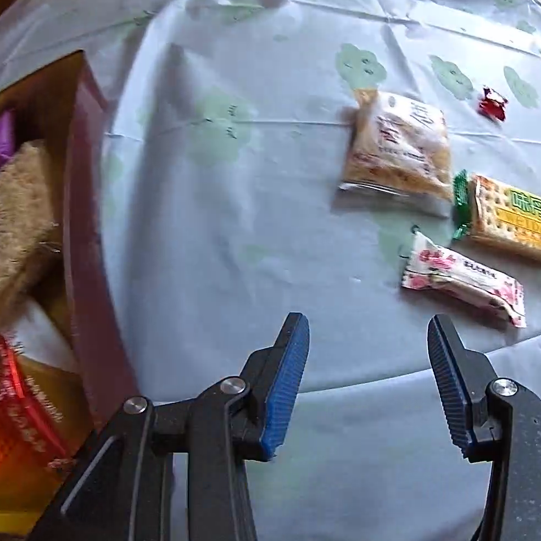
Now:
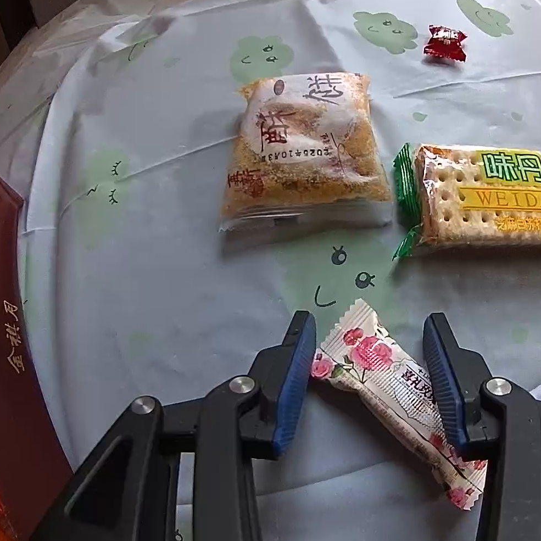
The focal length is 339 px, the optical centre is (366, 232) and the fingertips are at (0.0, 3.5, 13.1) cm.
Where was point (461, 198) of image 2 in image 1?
[496, 213]
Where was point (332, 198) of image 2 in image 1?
[419, 189]
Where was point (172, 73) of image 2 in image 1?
[280, 48]
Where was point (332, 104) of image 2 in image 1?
[427, 127]
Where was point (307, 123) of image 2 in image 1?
[411, 135]
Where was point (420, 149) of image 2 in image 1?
[475, 176]
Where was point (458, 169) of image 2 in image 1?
[497, 196]
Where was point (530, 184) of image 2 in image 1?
[536, 217]
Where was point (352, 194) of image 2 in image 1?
[432, 191]
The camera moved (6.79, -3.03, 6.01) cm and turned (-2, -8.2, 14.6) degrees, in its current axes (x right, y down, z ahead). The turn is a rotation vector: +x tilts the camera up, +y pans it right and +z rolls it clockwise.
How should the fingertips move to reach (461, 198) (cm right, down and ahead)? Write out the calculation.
In image 1: (496, 213)
Lens distortion: too large to triangulate
Depth ~ 13.6 cm
Right of the camera = (x - centre x) * depth / focal length = (461 - 366) * 13.6 / 339 = 3.8 cm
Down from the camera = (y - centre y) * depth / focal length = (198 - 232) * 13.6 / 339 = -1.4 cm
Offset = (right, down, depth) - fingertips = (3.8, -1.4, 13.6) - (0.0, 3.5, 13.1) = (3.8, -4.9, 0.5) cm
Would the fingertips close on that exact spot? no
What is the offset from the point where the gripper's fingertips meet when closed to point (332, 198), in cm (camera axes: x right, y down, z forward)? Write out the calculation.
In image 1: (419, 189)
Lens distortion: small
Without the rotation = (419, 189) rotated by (2, 8.2, -14.6) degrees = (455, 157)
Shift in x = 455 - 332 = 123 px
Pixels from centre = 455 - 366 = 89 px
Depth = (focal length * move right - pixels from centre * move ahead) / shift = (339 * 6.79 - 89 * 6.01) / 123 = (2301.81 - 534.89) / 123 = 1766.92 / 123 = 14.4 cm
Right of the camera = (x - centre x) * depth / focal length = (332 - 366) * 14.4 / 339 = -1.4 cm
Down from the camera = (y - centre y) * depth / focal length = (198 - 232) * 14.4 / 339 = -1.4 cm
Offset = (right, down, depth) - fingertips = (-1.4, -1.4, 14.4) - (0.0, 3.5, 13.1) = (-1.4, -4.9, 1.3) cm
Would the fingertips close on that exact spot? no
